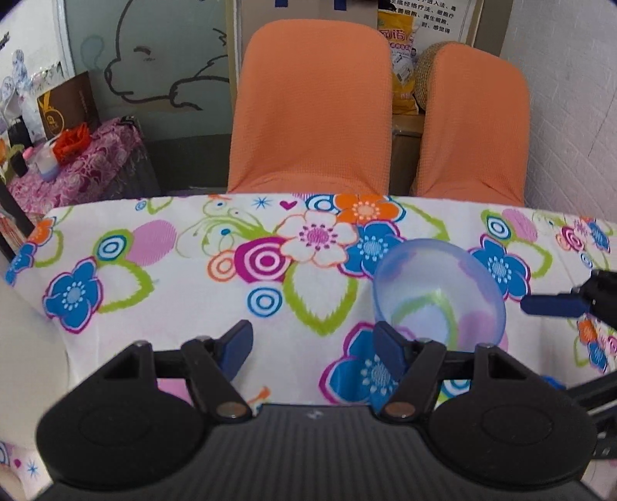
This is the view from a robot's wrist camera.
Question: Tell me how far into the scene the point at 335,102 sits, measured from the camera. Round it. Spell it out.
Answer: Fifty-seven centimetres

Question: So is the point at 456,208 further from the camera than 10 centimetres, would you say?
Answer: Yep

Question: Are the camera and the point at 498,244 separated by more than 50 centimetres?
Answer: Nope

Question: Which is farther from the spot the photo was taken from, the point at 515,177 or the point at 141,177?
Answer: The point at 141,177

Question: Determine whether the point at 236,355 is positioned at a distance of less than 20 centimetres from the camera.
Answer: Yep

